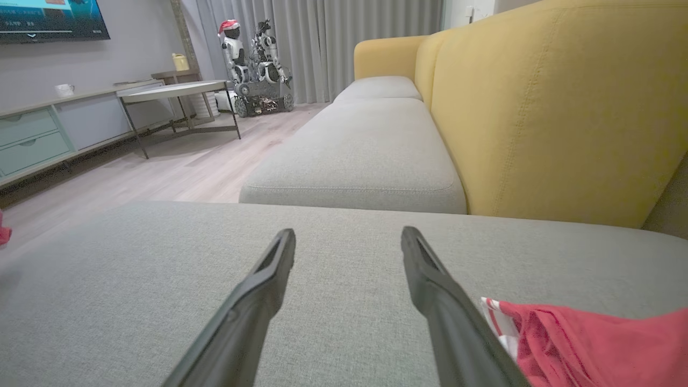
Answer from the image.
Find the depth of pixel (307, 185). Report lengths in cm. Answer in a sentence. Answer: The estimated depth of pixel (307, 185) from the camera is 62.8 cm.
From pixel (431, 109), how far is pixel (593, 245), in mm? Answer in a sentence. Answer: A string stretched from pixel (431, 109) to pixel (593, 245) would measure 1175 mm.
